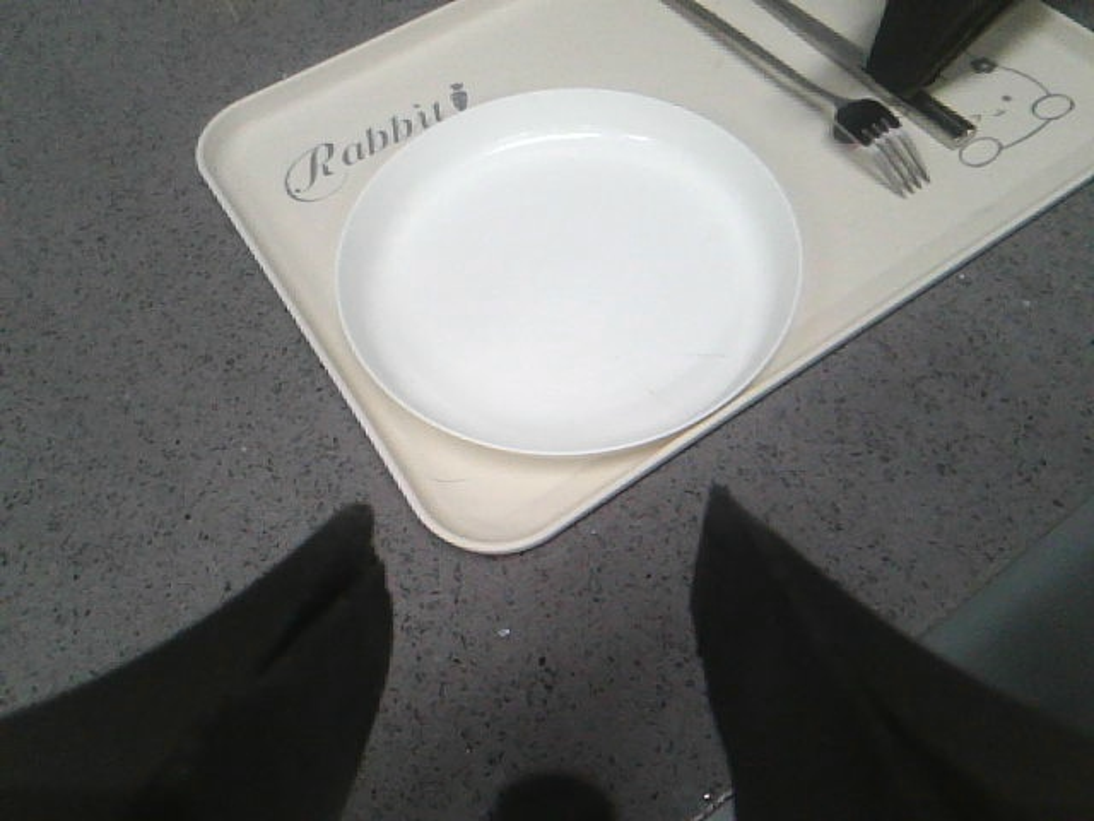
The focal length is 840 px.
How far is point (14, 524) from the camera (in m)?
0.309
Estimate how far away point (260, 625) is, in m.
0.083
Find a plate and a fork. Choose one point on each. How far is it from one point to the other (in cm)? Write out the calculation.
Plate: at (571, 264), depth ≈ 35.2 cm
Fork: at (867, 124), depth ≈ 36.7 cm
Difference in the image plane ≈ 14.3 cm
Depth difference = 36.7 - 35.2 = 1.5 cm
Straight-line distance = √(difference in the image plane² + depth difference²) = √(14.3² + 1.5²) = 14.4 cm
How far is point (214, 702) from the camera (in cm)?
7.0
